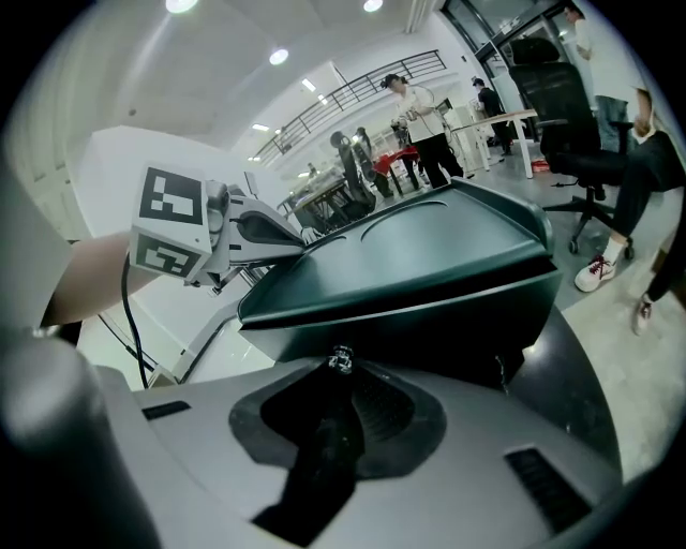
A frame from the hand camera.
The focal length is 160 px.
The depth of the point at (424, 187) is 97.7 inches.
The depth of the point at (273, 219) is 7.5 inches.
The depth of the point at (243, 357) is 11.4 inches.
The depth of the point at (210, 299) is 63.2 inches.
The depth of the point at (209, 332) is 19.7 inches.
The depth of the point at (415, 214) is 5.3 inches.
